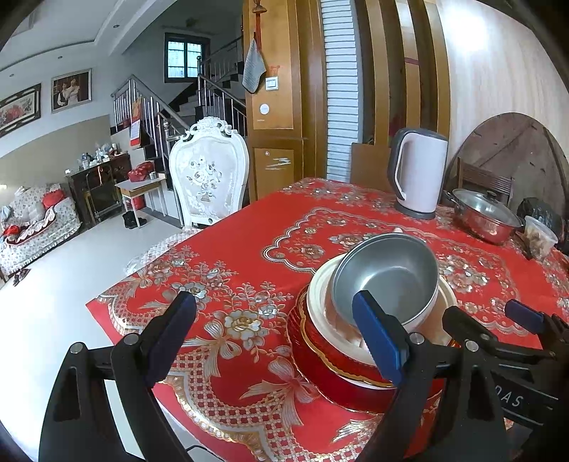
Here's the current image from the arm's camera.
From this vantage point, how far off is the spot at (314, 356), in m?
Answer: about 0.164 m
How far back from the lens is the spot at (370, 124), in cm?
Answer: about 102.3 cm
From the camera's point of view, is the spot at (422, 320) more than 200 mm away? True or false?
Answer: false
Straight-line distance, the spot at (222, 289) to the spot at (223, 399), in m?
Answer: about 0.177 m
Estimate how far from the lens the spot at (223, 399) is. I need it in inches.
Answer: about 6.8 in
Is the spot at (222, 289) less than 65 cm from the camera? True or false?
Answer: true
